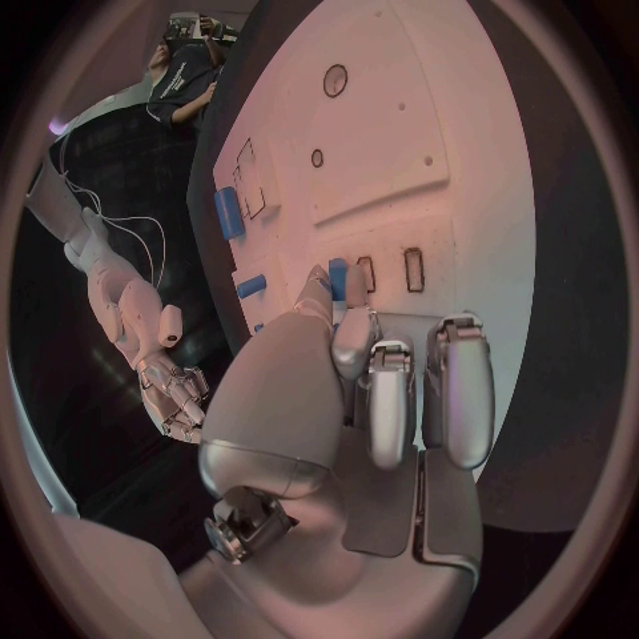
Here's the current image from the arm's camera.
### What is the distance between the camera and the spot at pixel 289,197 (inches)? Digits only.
6.5

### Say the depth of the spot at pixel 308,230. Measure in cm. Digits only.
16.5

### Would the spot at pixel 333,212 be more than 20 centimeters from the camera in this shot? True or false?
false

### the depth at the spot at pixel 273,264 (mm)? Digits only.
208

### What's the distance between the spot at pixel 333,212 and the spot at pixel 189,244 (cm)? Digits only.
103.3

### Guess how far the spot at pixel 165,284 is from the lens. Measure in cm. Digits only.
74.6

